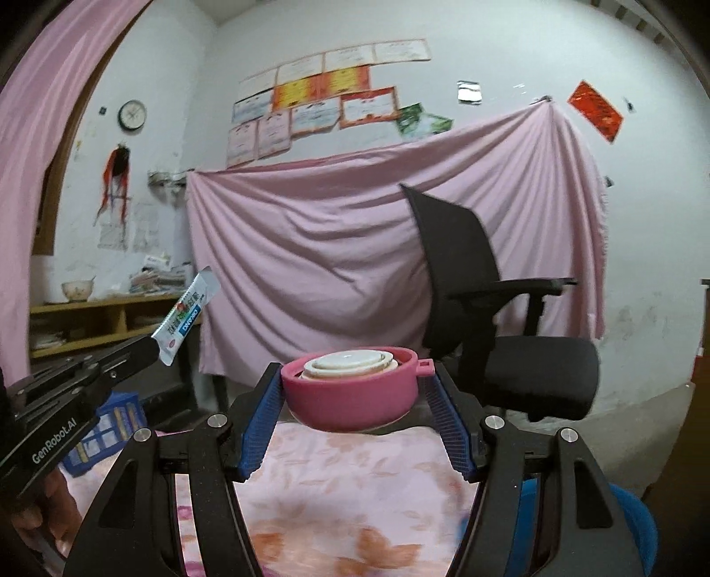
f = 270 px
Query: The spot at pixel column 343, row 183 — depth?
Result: 103.3 cm
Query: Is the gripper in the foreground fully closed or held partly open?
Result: Held partly open
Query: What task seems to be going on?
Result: Grippers seem to be picking up or moving household items, such as dishes and a tube.
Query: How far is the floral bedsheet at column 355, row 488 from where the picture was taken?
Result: 23.3 cm
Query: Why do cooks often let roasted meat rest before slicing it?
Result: Resting helps the meat keep more of its juices when it is cut.
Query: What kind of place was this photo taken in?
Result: It looks like a lived-in room in a home, with pale walls and a clock.
